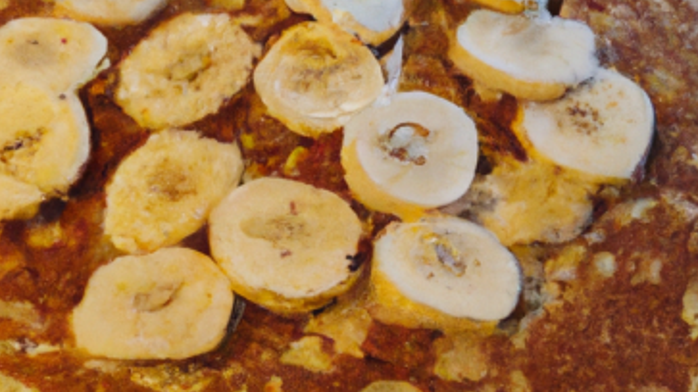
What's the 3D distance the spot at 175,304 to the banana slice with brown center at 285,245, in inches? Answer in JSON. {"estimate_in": 1.0}
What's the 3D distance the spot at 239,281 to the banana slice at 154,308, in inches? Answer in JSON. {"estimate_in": 0.7}
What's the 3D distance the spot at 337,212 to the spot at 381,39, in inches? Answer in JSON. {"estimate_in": 1.5}
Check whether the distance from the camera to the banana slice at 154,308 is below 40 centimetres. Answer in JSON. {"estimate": true}
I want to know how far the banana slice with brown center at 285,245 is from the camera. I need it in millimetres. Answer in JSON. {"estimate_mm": 200}
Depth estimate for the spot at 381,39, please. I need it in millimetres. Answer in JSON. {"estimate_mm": 215}
